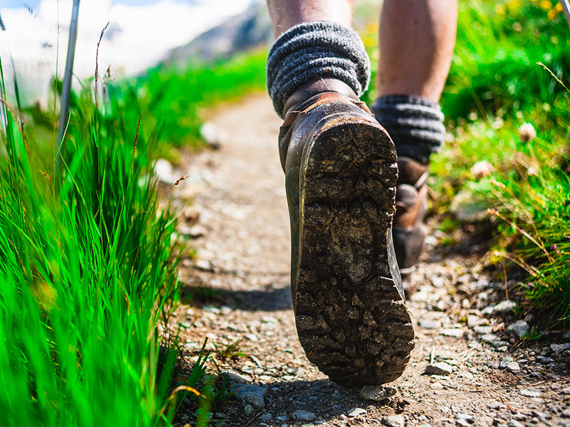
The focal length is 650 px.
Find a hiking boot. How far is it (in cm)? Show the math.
Location: (343, 236)
Edges: (323, 82), (363, 383)
Size in pixels = sqrt((363 - 323)^2 + (383 - 82)^2) = 304 px
Actual size: about 30.7 cm
Distance = focal length * actual size / size in pixels = 650 * 30.7 / 304 = 65.6 cm
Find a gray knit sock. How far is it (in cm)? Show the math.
Location: (315, 60)
Edges: (266, 71), (363, 48)
Size in pixels = sqrt((363 - 266)^2 + (71 - 48)^2) = 100 px
Actual size: about 12.0 cm
Distance = focal length * actual size / size in pixels = 650 * 12.0 / 100 = 78.0 cm
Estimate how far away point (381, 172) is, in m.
0.629
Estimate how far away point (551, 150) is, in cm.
101.2
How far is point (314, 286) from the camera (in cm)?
65.9
